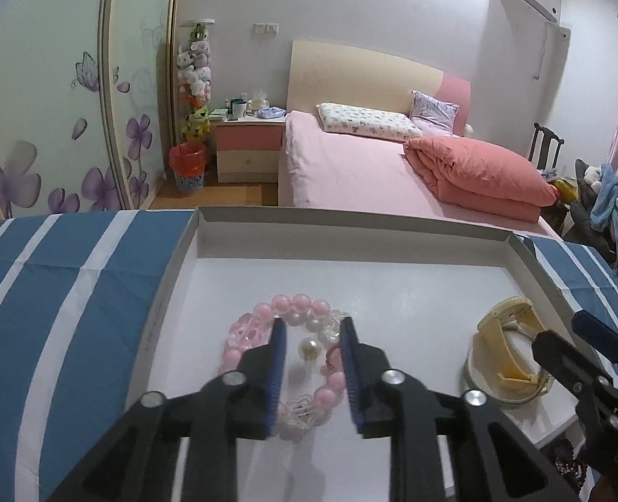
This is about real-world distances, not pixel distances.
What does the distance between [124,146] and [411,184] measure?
1.458 metres

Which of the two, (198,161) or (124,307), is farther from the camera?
(198,161)

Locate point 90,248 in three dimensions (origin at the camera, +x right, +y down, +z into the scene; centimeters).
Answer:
(-21.2, -0.4, 20.3)

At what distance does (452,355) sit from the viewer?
0.534 feet

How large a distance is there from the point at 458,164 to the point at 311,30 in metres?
1.446

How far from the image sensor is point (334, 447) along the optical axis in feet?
0.374

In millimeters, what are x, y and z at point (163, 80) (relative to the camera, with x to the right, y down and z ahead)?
(-1020, -1201, 1442)

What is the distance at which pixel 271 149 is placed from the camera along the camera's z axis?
1690 mm

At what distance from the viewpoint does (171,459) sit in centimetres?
4.7

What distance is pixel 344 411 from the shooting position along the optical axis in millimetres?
130

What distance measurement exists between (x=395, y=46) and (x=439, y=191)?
1.383m

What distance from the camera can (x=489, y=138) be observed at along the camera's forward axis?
2.040 meters

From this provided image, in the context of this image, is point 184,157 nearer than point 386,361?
No

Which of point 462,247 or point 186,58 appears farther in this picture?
point 186,58

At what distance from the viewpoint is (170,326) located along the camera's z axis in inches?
5.79

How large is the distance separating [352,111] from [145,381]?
185.4 cm

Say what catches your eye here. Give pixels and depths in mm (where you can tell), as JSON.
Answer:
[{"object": "dark bead bracelet", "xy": [570, 470]}, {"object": "pink bed", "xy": [359, 178], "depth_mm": 1081}, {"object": "grey-white tray", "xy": [243, 223], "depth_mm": 216}, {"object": "watch", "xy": [509, 321], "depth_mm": 157}, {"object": "pink bead bracelet", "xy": [264, 315]}]

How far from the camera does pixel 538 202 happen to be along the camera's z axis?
960 millimetres
